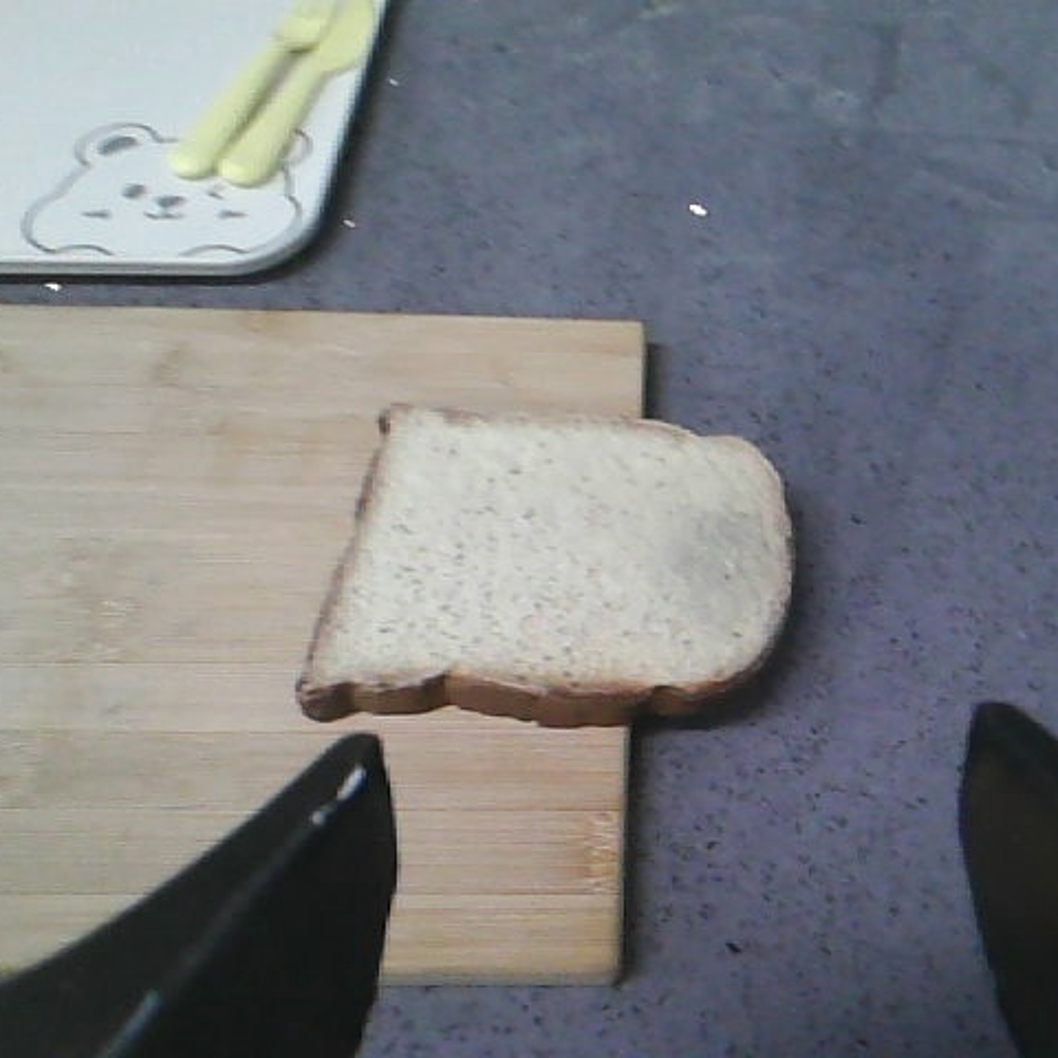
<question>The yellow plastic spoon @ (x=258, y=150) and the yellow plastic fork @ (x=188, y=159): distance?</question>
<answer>1.2in</answer>
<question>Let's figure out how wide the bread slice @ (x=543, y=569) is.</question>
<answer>5.3in</answer>
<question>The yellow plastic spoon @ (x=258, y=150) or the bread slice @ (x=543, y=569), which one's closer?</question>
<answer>The bread slice</answer>
